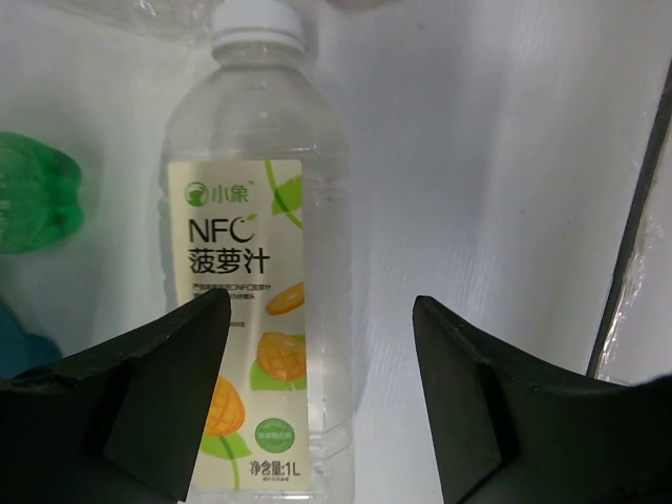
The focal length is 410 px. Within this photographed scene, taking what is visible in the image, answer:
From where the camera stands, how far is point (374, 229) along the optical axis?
23.6 centimetres

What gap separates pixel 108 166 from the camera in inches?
9.04

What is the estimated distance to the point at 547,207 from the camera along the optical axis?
0.234m

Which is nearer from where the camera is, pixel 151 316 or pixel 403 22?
pixel 403 22

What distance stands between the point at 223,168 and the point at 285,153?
23mm

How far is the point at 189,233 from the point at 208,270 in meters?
0.016

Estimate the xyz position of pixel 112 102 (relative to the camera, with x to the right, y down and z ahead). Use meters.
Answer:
(-0.122, -0.084, 0.223)

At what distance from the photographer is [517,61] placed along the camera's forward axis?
0.722 ft

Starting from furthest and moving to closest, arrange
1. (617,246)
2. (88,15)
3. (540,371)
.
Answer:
1. (617,246)
2. (88,15)
3. (540,371)

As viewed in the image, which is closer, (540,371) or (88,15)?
(540,371)

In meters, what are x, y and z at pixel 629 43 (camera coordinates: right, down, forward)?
(0.157, -0.114, 0.218)

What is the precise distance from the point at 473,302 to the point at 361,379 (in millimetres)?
82

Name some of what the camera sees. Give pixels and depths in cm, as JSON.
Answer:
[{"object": "juice bottle", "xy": [261, 348], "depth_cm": 16.2}, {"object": "white bench", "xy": [473, 158], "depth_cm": 22.9}]

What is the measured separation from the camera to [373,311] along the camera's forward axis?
24.5 cm

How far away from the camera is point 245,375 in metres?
0.164

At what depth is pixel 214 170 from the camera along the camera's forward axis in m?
0.150

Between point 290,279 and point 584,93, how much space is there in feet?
0.632

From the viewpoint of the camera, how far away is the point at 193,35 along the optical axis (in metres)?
0.217
